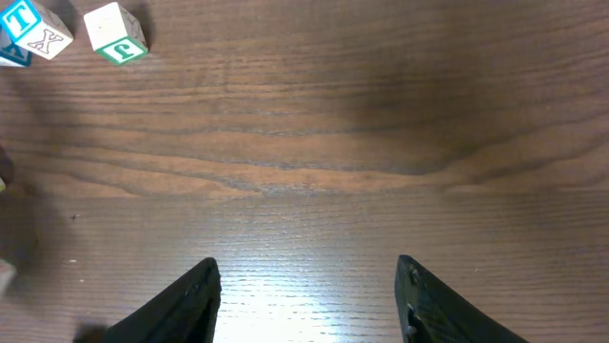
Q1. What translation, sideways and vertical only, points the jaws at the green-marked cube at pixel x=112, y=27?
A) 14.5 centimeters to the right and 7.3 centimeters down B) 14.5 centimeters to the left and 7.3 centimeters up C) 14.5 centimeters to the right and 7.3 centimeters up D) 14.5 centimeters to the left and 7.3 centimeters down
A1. B) 14.5 centimeters to the left and 7.3 centimeters up

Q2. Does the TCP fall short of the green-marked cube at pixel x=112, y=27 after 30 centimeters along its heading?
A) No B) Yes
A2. A) No

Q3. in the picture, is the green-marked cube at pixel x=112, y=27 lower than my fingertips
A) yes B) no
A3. B) no

